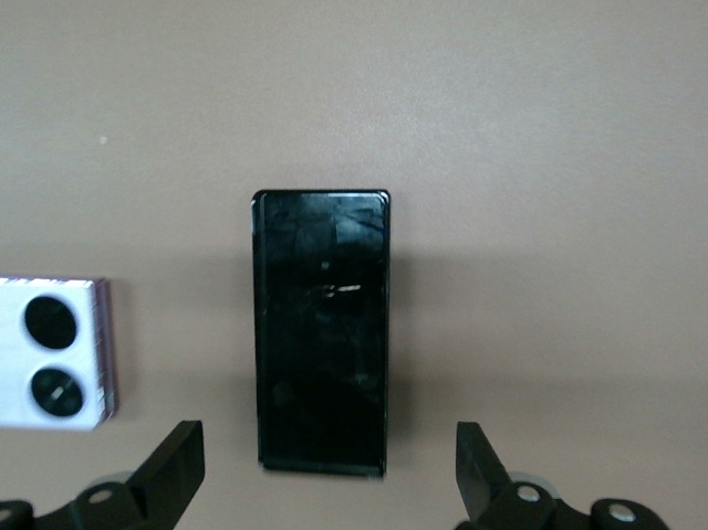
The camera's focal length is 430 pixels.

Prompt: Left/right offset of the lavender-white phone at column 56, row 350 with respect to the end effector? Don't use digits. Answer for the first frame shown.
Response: left by six inches

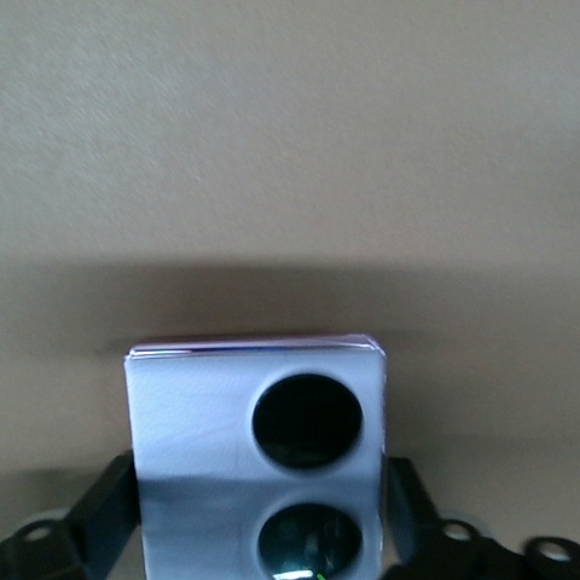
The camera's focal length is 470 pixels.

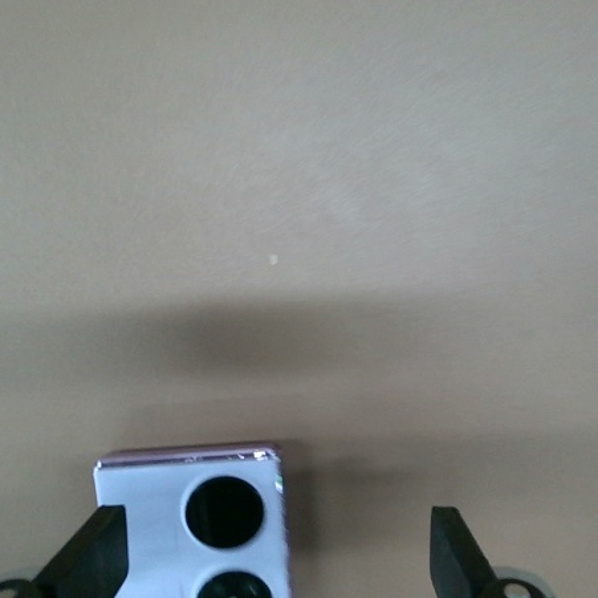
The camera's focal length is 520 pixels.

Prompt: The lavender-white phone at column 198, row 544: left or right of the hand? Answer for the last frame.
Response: left

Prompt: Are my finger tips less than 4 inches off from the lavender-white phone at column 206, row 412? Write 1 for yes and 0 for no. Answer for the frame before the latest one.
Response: 1

